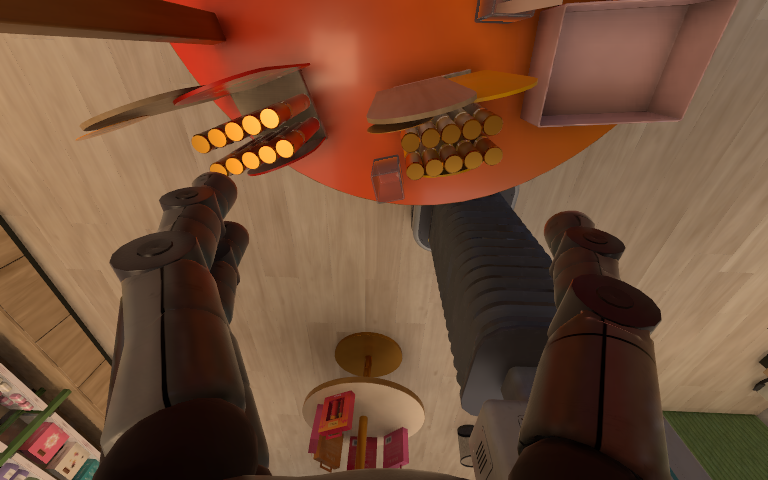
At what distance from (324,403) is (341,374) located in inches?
29.86

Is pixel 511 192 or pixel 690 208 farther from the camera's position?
pixel 690 208

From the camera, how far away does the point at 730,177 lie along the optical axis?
5.025 feet

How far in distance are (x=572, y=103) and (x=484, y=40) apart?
0.572ft

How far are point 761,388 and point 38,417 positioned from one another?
5.633m

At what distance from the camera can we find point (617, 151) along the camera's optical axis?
4.835 feet

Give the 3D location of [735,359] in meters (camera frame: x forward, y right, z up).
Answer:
(2.328, 2.829, -0.962)

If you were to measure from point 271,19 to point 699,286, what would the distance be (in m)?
2.802

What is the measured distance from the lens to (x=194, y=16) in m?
0.363

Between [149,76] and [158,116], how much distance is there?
0.578 feet

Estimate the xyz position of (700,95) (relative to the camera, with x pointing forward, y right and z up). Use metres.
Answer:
(1.330, 1.455, 0.664)

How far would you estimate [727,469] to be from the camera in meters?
2.359

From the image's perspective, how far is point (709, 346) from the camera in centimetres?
225.2

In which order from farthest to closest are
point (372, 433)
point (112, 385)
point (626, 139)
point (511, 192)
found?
1. point (372, 433)
2. point (626, 139)
3. point (511, 192)
4. point (112, 385)

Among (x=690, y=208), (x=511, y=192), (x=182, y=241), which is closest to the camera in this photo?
(x=182, y=241)

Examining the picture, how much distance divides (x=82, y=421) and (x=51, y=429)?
41.1cm

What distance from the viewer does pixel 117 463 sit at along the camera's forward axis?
0.111ft

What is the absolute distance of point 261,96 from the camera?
0.457 metres

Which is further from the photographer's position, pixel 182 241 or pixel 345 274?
pixel 345 274

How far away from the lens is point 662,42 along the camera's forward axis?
1.360 ft

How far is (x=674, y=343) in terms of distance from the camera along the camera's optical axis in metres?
2.243

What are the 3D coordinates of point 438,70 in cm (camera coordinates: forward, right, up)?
(44.2, 8.3, 25.9)

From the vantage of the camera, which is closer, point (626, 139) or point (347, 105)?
point (347, 105)
